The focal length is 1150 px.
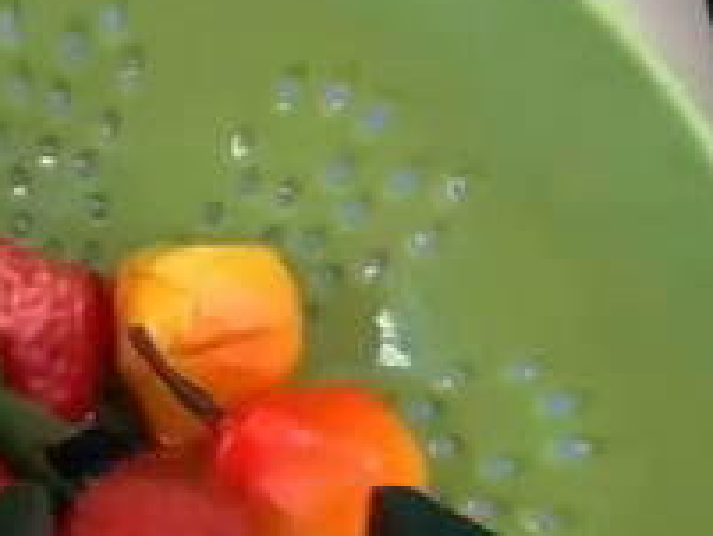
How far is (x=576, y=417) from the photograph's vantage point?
16.4 cm

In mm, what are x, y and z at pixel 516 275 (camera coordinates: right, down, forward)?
(21, 1, 165)

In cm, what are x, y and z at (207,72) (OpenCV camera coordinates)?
(-2.1, -2.7, 16.0)

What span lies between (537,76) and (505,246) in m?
0.024

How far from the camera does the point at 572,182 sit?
0.518ft

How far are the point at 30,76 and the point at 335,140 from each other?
0.043 meters

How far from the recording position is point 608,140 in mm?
154

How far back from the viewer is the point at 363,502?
15.3cm

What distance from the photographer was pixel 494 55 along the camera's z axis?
15.5 centimetres

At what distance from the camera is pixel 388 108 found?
163 mm

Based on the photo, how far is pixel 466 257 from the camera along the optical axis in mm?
167

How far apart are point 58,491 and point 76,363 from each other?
1.8 cm

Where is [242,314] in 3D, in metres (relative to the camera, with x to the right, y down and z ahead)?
(-0.016, 0.006, 0.158)

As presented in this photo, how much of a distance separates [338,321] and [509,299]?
0.080 ft

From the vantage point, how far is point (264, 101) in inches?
6.44

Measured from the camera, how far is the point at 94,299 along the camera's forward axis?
0.157 meters
